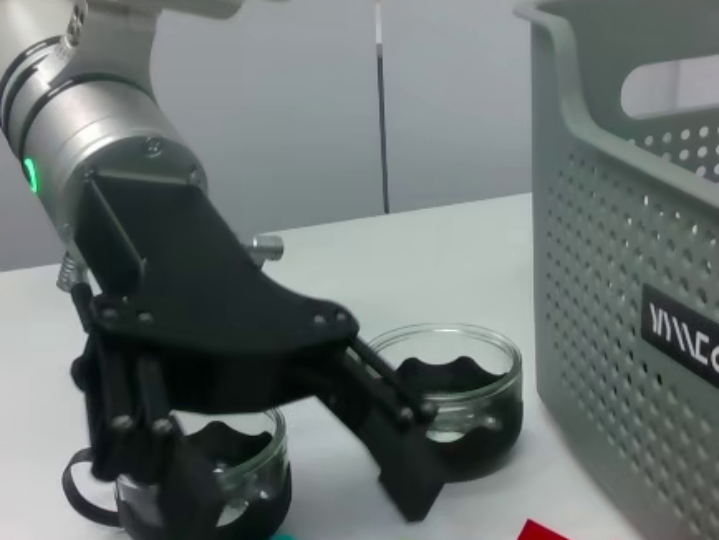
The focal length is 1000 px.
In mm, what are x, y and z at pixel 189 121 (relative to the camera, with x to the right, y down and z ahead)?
(-144, -126, 850)

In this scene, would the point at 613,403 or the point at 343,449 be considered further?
the point at 343,449

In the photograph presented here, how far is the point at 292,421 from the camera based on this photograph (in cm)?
50.7

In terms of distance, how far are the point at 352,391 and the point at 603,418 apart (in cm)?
14.4

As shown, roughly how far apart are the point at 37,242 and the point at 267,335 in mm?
610

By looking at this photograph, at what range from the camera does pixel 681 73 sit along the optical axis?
0.893 m

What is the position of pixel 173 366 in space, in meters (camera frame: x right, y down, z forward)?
(-0.057, 0.030, 0.304)

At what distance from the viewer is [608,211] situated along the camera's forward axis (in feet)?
1.266

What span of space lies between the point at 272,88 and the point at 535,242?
0.440 meters

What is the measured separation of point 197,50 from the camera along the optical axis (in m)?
0.829

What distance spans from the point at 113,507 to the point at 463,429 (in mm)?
160

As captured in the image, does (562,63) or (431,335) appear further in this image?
(431,335)

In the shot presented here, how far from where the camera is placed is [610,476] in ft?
1.393

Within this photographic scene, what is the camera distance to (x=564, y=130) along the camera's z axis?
39.5cm

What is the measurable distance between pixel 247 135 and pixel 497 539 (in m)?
0.528

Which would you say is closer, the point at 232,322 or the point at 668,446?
the point at 232,322

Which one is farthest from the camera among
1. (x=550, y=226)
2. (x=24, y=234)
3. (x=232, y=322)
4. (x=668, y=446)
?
(x=24, y=234)

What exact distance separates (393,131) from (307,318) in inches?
23.18

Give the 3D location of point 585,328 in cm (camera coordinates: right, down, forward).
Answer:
(9.4, 2.5, 42.5)

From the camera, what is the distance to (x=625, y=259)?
1.239ft

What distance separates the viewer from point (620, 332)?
39.2 cm

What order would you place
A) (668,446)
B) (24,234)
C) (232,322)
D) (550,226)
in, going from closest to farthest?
(232,322), (668,446), (550,226), (24,234)

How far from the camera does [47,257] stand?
2.858ft
